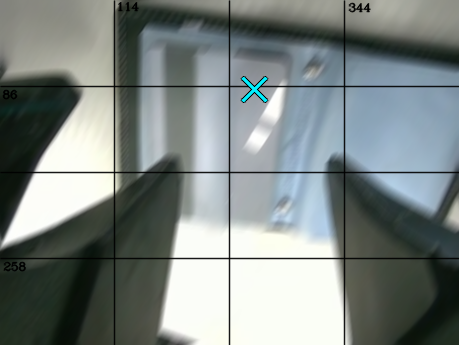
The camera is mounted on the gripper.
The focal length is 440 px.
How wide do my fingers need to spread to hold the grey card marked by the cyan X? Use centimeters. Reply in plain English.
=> Looks like 5.3 centimetres.
